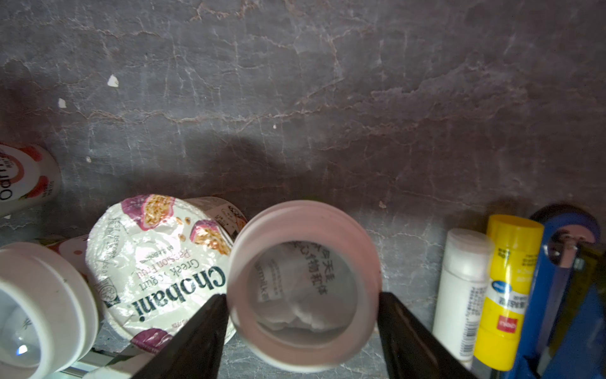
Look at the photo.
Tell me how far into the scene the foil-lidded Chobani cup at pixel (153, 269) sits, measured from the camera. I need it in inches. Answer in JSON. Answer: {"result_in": 4.8}
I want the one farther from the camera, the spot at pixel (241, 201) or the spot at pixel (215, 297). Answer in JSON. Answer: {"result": "spot at pixel (241, 201)"}
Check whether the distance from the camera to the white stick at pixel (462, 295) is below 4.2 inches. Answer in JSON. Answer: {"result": false}
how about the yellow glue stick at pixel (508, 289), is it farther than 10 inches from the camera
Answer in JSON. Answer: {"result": false}
